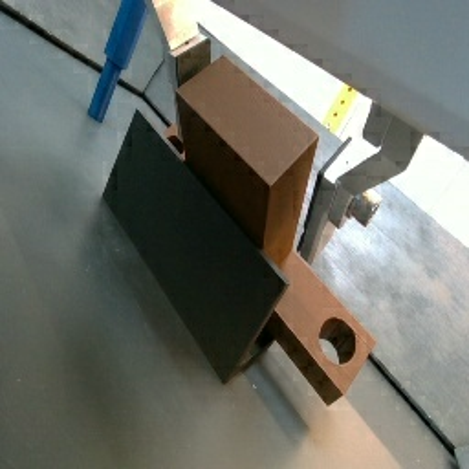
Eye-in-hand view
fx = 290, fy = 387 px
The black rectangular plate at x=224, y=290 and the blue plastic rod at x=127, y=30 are 21.2 centimeters apart.
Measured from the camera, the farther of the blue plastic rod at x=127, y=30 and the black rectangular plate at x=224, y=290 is the blue plastic rod.
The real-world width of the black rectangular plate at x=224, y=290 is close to 5.1 centimeters.
